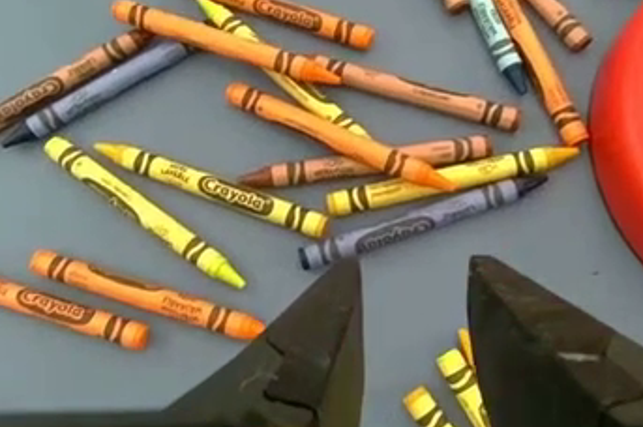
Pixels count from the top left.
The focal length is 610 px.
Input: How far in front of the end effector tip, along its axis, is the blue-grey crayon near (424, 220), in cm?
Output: 10.1 cm
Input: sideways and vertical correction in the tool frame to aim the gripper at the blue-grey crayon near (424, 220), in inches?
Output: 0.5 in right, 1.1 in down
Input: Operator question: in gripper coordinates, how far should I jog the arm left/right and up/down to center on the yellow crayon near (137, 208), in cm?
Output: 9.0 cm left, 2.6 cm down
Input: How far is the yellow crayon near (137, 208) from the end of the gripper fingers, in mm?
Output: 141 mm
